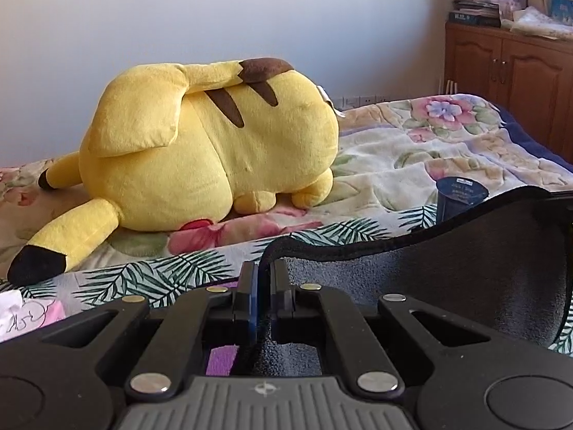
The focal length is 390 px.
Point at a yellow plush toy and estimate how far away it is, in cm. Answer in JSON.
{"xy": [178, 143], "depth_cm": 48.9}
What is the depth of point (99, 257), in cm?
44.0
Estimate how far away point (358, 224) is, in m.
0.478
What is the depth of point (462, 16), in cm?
153.3
